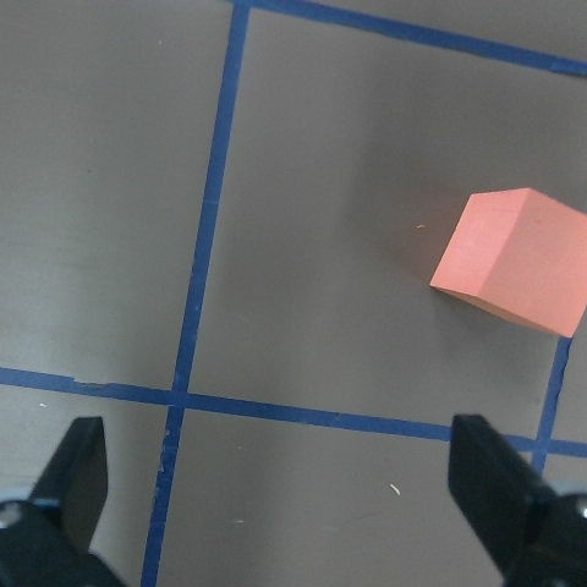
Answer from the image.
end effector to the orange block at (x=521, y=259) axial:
15 cm
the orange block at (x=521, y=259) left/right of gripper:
right
